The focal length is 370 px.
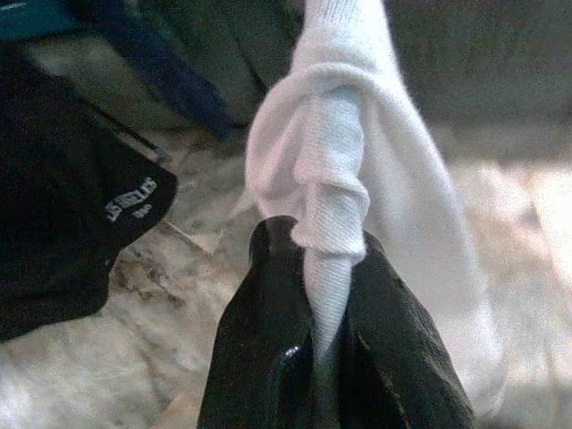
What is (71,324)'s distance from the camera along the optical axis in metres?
0.982

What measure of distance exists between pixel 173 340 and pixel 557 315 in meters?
0.805

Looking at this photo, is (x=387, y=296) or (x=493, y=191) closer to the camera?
(x=387, y=296)

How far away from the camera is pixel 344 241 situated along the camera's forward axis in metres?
0.064

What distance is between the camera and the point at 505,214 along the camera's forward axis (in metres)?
0.801

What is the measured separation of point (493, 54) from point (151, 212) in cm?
65.9

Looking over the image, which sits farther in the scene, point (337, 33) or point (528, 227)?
point (528, 227)

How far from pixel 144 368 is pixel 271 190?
2.981ft

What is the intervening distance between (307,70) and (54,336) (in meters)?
1.170

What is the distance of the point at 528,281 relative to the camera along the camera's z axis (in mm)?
714

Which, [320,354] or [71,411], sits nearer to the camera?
[320,354]

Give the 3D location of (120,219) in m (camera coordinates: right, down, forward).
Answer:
(-0.277, 0.009, 0.599)

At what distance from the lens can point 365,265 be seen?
0.215ft

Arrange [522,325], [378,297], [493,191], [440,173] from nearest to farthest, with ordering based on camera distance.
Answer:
1. [378,297]
2. [440,173]
3. [522,325]
4. [493,191]

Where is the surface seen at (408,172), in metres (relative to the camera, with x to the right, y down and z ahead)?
(0.032, -0.011, 0.097)

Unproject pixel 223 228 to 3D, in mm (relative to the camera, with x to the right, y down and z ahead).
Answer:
(-173, 39, 978)

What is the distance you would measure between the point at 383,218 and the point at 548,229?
33.08 inches

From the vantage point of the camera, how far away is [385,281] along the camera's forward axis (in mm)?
63

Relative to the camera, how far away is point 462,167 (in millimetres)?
871

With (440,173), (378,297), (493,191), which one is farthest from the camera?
(493,191)

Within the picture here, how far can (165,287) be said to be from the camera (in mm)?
949

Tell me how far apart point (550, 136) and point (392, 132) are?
0.980m

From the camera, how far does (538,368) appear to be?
2.069 feet
